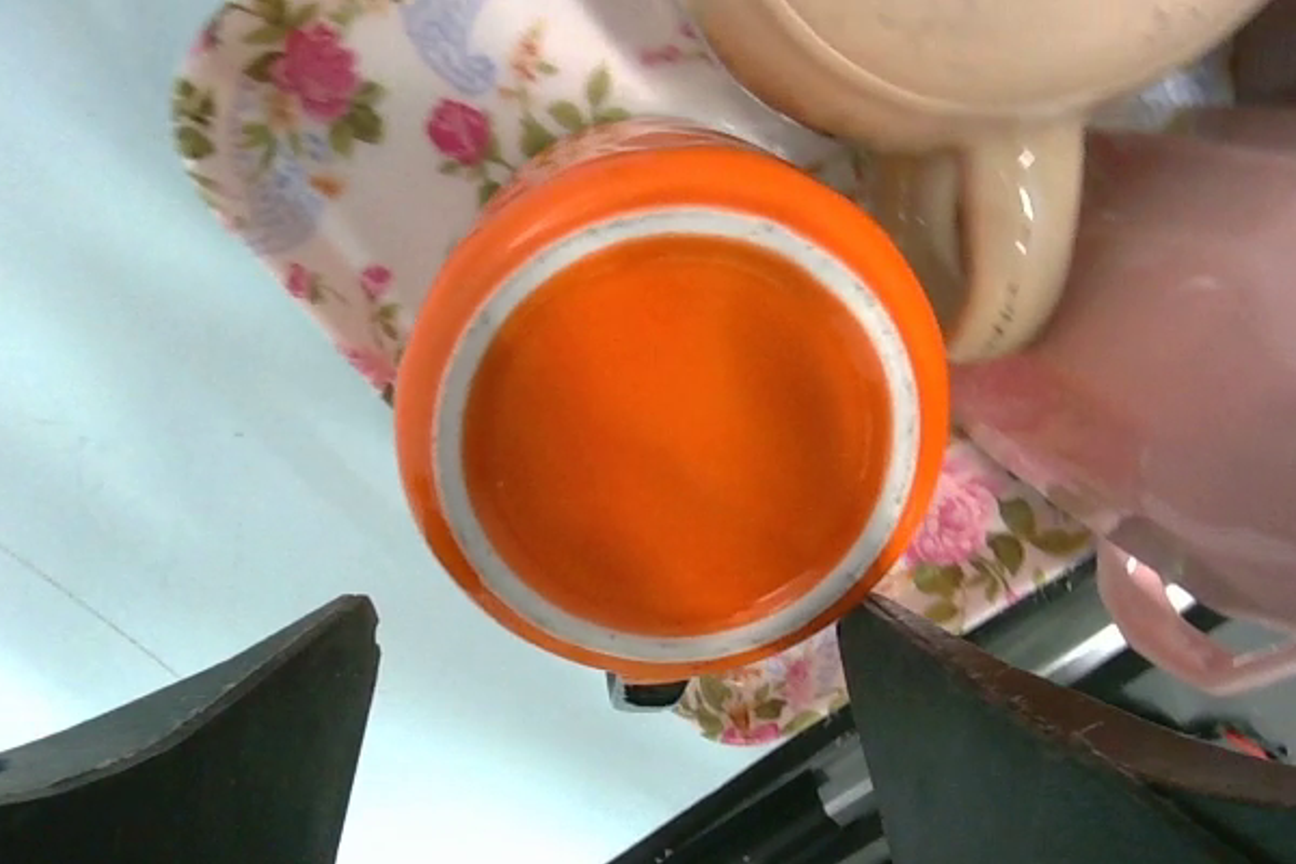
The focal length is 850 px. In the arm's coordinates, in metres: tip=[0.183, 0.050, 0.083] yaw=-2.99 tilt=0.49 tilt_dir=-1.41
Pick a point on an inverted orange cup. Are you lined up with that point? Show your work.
Inverted orange cup: at (670, 407)
Going straight down, the gripper lands at: (607, 614)
Error right in the image ≈ 0.009 m
Error up in the image ≈ 0.043 m
Image right, in the arm's axes = (cos(yaw), sin(yaw)) = (cos(-2.99), sin(-2.99)) = (-0.989, -0.151)
Image up, in the arm's axes = (-sin(yaw), cos(yaw)) = (0.151, -0.989)
Move = error right × image right + error up × image up = 0.009 × (-0.989, -0.151) + 0.043 × (0.151, -0.989) = (-0.002, -0.044) m
New position = tip + move = (0.183, 0.050) + (-0.002, -0.044) = (0.181, 0.006) m
Length of the move = √((-0.002)² + (-0.044)²) = 0.044 m
Lined up (within 0.02 m)? 0.044 ≥ 0.02, so no
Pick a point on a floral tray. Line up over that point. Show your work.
Floral tray: at (325, 147)
Going straight down, the gripper lands at: (607, 614)
Error right in the image ≈ -0.061 m
Error up in the image ≈ 0.078 m
Image right, in the arm's axes = (cos(yaw), sin(yaw)) = (cos(-2.99), sin(-2.99)) = (-0.989, -0.151)
Image up, in the arm's axes = (-sin(yaw), cos(yaw)) = (0.151, -0.989)
Move = error right × image right + error up × image up = -0.061 × (-0.989, -0.151) + 0.078 × (0.151, -0.989) = (0.072, -0.068) m
New position = tip + move = (0.183, 0.050) + (0.072, -0.068) = (0.255, -0.018) m
Length of the move = √(0.072² + (-0.068)²) = 0.099 m
Lined up to begin with (within 0.02 m)? 0.099 ≥ 0.02, so no
